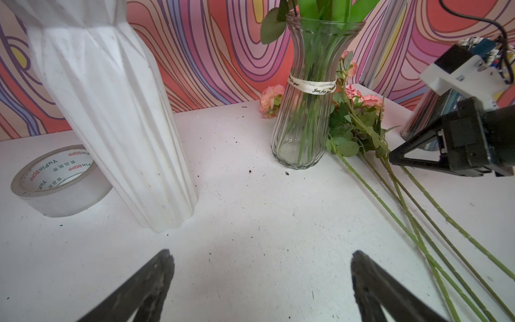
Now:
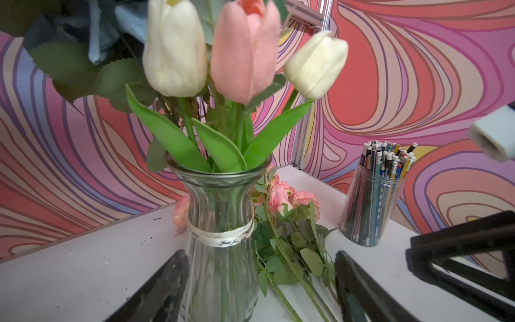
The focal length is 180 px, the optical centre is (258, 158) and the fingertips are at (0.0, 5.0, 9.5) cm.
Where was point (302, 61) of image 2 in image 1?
out of view
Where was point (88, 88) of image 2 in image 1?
out of view
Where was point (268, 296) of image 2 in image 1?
[329, 159]
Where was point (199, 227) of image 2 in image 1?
[300, 76]
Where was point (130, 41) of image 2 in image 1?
out of view
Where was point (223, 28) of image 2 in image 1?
out of view
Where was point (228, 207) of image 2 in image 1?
[324, 60]
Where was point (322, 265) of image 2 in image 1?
[378, 144]
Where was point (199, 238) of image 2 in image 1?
[298, 86]
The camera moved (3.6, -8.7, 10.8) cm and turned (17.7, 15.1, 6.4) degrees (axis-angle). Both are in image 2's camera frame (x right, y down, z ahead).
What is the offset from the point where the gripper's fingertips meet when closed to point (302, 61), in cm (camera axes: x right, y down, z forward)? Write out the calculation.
In image 1: out of view, so can't triangulate
Depth by eye ≈ 12.2 cm
Right of the camera ≈ 3.0 cm
Down from the camera ≈ -6.1 cm
From the fingertips = (right, down, depth) − fingertips = (3.0, -6.1, 12.2) − (0.0, 5.0, 9.5) = (3.0, -11.1, 2.7) cm
Would closing now pinch that exact spot? no
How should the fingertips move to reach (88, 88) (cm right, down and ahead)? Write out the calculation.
In image 1: out of view, so can't triangulate
Depth by eye ≈ 12.9 cm
Right of the camera ≈ -12.3 cm
Down from the camera ≈ -4.7 cm
From the fingertips = (right, down, depth) − fingertips = (-12.3, -4.7, 12.9) − (0.0, 5.0, 9.5) = (-12.3, -9.7, 3.4) cm
Would closing now pinch that exact spot? no
